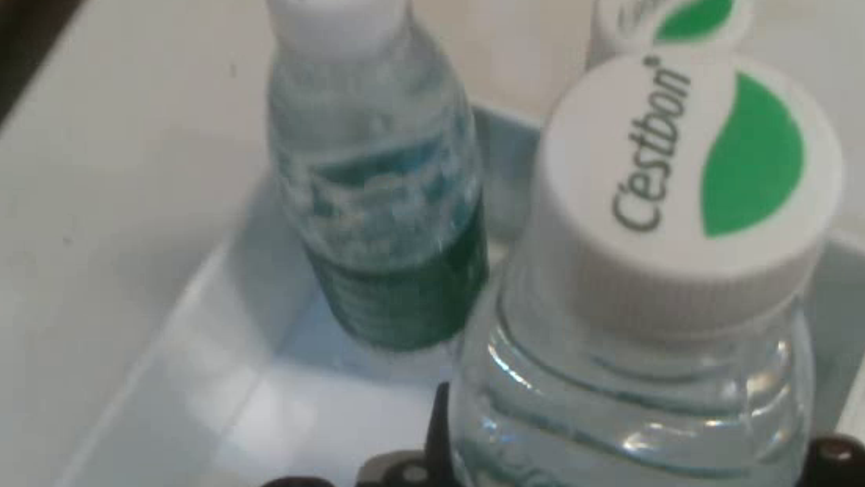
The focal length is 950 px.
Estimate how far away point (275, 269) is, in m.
0.352
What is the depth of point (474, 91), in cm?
43.7
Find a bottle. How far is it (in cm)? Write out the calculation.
Position in the image: (371, 120)
Edges: (271, 145), (470, 110)
Size in pixels = √((470 − 271)² + (145 − 110)²) = 202 px
Actual size ≈ 5.8 cm
Distance from the camera = focal length × actual size ÷ size in pixels = 950 × 5.8 ÷ 202 = 27.3 cm
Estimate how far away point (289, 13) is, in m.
0.221
